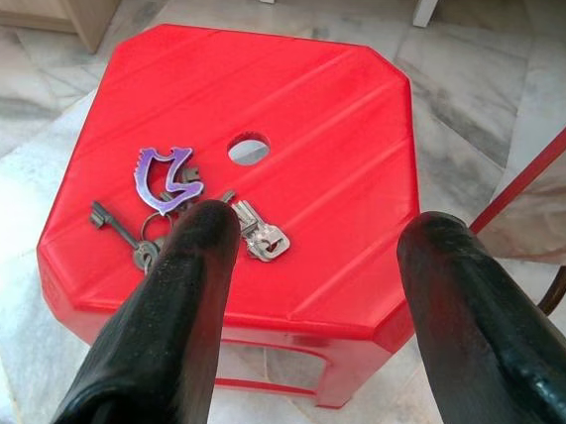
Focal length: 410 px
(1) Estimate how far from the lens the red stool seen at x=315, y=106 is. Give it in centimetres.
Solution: ~33.5 centimetres
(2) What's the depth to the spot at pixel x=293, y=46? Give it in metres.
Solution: ~0.366 metres
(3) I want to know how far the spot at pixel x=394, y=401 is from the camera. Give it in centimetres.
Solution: ~64.2 centimetres
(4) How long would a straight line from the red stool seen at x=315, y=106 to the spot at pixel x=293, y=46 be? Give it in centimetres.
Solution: ~7.3 centimetres
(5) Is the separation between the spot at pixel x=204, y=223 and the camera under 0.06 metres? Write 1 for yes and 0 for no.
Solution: 0
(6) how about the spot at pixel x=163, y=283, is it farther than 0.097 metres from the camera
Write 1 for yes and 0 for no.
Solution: 0
